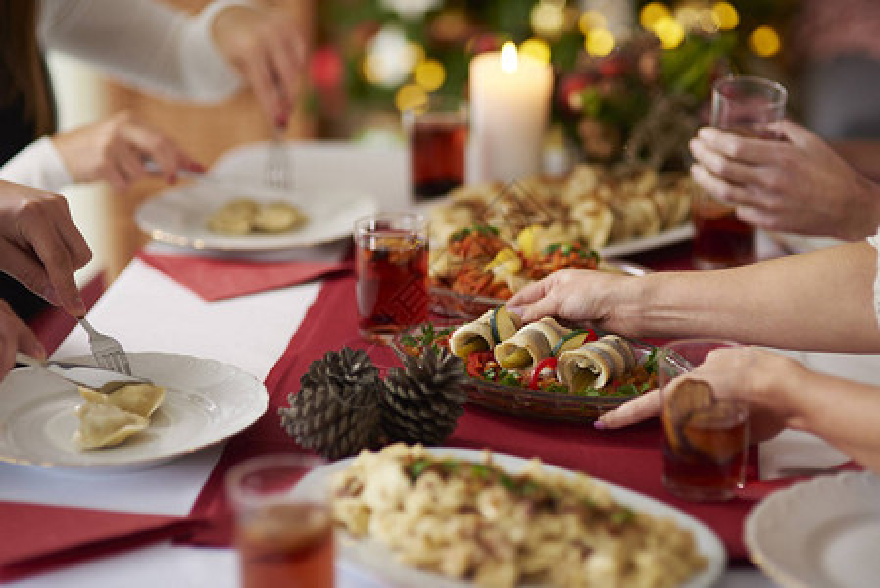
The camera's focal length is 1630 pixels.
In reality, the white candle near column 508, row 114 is 0.1 m wide.
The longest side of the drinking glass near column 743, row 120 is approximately 0.2 m.
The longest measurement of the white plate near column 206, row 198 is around 0.3 m.
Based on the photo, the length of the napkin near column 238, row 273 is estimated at 0.2 m.
